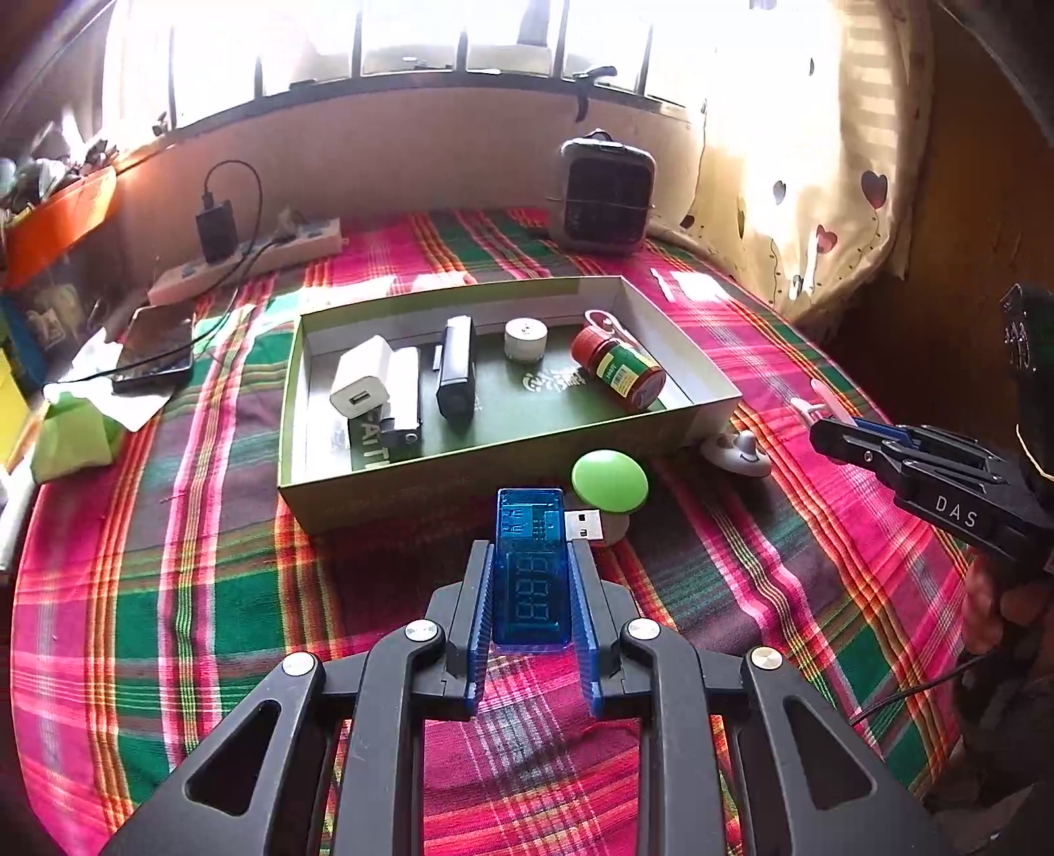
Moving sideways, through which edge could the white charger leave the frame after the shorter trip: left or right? left
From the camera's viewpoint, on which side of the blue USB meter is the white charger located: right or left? left
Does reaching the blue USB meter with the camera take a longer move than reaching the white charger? no
